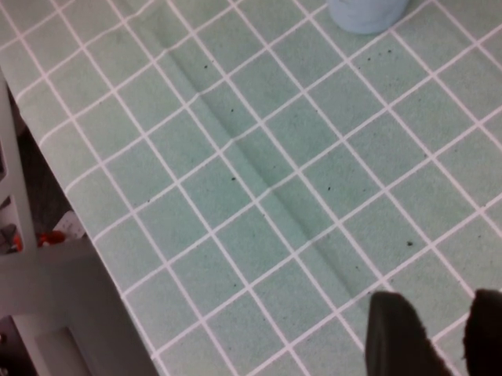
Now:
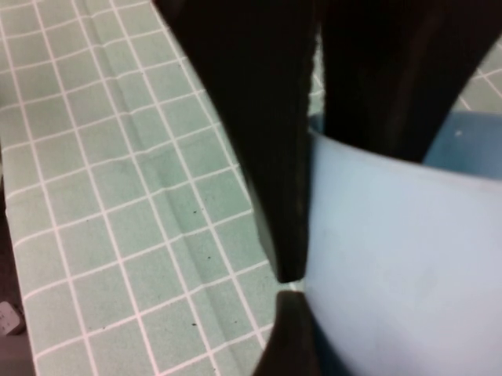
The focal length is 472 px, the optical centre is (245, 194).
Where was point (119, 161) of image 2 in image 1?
[112, 32]
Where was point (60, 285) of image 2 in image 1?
[95, 171]
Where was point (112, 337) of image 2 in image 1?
[158, 208]
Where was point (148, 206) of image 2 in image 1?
[156, 72]
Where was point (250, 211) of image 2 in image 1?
[264, 49]
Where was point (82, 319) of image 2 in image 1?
[125, 198]
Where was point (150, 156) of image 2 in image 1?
[142, 18]
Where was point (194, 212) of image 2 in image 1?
[205, 67]
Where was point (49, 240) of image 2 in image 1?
[69, 132]
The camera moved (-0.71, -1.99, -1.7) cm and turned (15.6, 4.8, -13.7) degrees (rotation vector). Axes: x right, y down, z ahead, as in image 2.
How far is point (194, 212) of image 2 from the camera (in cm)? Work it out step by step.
Match in image 1: (205, 67)
Lens distortion: small
Corrected for the turn = (205, 67) rotated by (-15.6, -4.8, 13.7) degrees = (183, 187)
Shift in y = 187 − 212 = -25 px
Pixels from centre = 187 − 194 = -7 px
Depth = (focal length × move down − pixels from centre × move ahead) / shift = (472 × (-1.99) − (-7) × (-1.7)) / (-25) = (-939.28 − 11.9) / (-25) = -951.18 / (-25) = 38.0 cm
